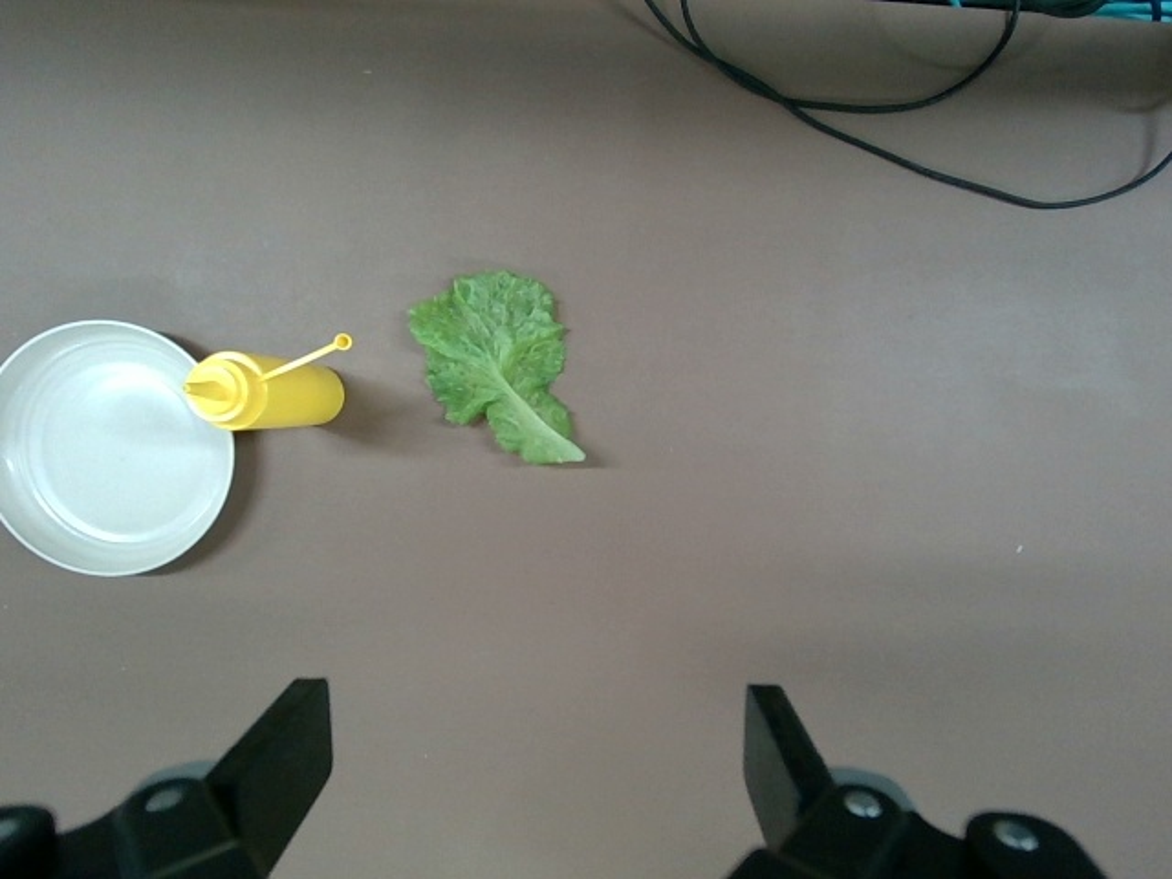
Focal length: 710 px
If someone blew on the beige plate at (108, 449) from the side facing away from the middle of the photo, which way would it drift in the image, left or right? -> right
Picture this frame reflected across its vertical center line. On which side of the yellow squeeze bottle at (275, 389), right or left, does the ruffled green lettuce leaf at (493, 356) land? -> left
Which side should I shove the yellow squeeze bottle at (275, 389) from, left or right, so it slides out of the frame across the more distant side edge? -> left
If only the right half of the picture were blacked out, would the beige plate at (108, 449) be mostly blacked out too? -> no
